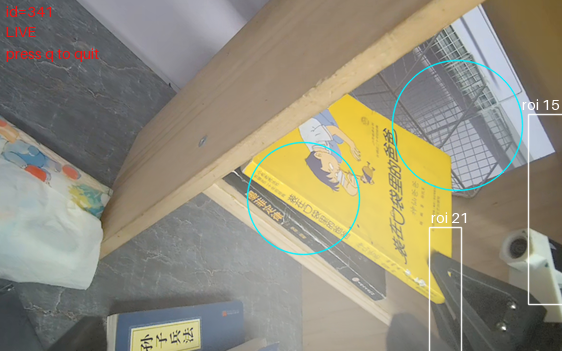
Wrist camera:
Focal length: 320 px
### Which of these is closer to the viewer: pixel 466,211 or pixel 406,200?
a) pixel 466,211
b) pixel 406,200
b) pixel 406,200

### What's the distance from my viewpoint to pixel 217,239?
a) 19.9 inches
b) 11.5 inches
a) 19.9 inches

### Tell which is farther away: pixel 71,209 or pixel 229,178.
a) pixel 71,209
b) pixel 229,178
a) pixel 71,209

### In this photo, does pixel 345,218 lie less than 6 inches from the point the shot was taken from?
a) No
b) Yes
a) No

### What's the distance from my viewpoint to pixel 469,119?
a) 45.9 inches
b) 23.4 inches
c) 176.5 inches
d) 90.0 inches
b) 23.4 inches

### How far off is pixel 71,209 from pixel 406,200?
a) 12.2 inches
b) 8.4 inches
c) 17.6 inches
a) 12.2 inches

